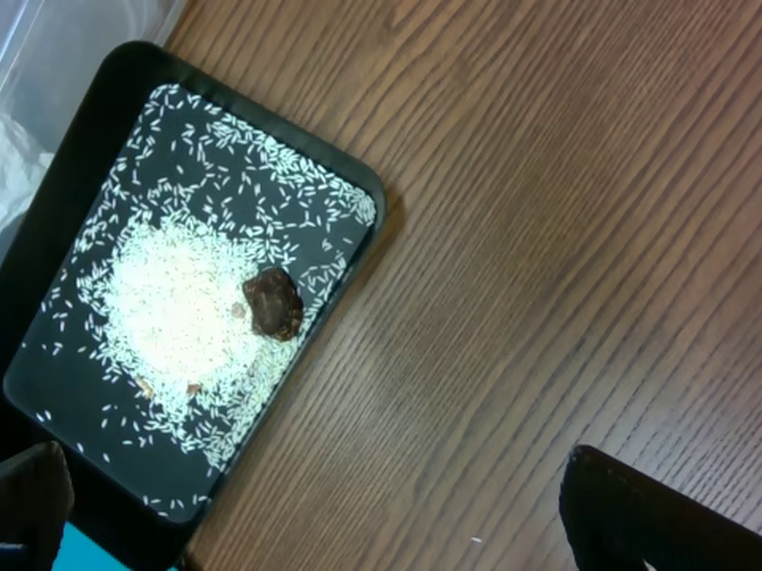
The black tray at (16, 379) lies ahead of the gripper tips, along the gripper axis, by 225 mm.
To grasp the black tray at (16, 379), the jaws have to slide left.
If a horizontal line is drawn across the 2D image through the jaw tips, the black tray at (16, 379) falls above it.
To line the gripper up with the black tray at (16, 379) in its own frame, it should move 209 mm to the left and 139 mm down.
